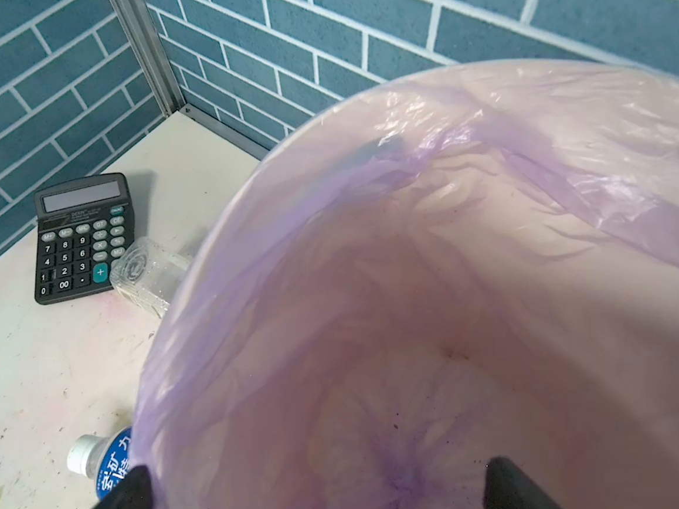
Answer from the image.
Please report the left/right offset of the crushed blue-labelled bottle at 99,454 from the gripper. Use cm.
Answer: From here, 18.7 centimeters to the left.
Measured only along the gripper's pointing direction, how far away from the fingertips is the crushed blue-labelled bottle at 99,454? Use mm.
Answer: The crushed blue-labelled bottle at 99,454 is 178 millimeters ahead.
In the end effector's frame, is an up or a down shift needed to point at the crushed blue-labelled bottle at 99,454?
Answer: It's down in the gripper's frame.
